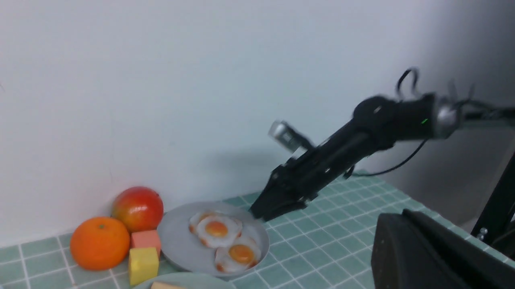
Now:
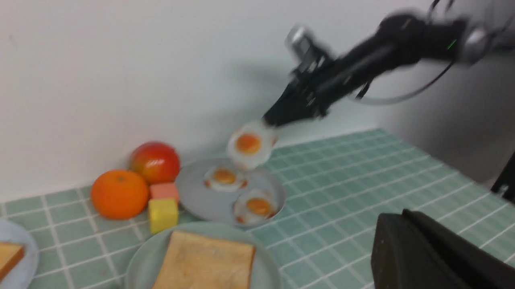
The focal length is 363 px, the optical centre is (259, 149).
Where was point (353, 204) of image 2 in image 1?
[338, 249]
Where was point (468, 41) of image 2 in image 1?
moved
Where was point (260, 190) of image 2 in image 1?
[245, 235]
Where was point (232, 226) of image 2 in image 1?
[213, 277]
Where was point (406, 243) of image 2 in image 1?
on the gripper
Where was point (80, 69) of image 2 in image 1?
[65, 118]
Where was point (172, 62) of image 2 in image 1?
[158, 110]
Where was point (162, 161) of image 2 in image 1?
[145, 207]
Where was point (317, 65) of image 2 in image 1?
moved
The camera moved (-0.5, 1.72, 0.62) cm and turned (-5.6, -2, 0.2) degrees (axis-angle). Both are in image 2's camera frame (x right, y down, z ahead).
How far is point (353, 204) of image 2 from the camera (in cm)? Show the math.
Match in image 1: (338, 249)
Lens distortion: small
Without the rotation = (338, 249) rotated by (5.6, 2, -0.2) degrees = (350, 212)
Parallax in y = 212 - 204 = 8 px, too small to triangulate
Estimated depth: about 67.7 cm
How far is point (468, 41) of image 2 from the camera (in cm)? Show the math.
Match in image 1: it moved, so can't triangulate
Estimated depth: about 43.3 cm
